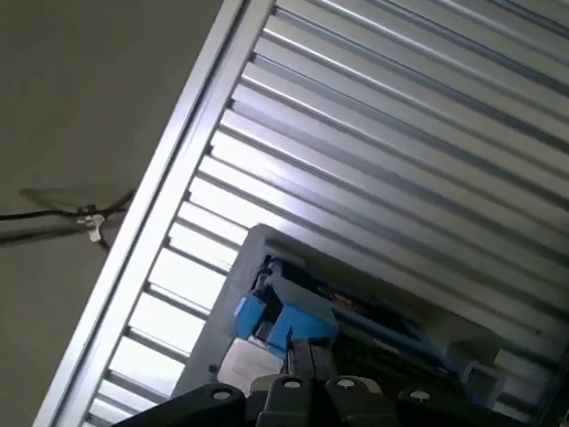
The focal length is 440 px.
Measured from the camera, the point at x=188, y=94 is 339 millimetres away.
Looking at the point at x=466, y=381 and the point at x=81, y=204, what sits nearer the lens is the point at x=466, y=381.
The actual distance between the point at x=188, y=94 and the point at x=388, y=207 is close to 179 millimetres.
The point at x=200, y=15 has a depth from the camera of 1099 millimetres.
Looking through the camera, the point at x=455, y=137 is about 342 millimetres away.
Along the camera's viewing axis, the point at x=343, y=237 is 342 millimetres out.
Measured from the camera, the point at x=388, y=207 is 342 millimetres away.
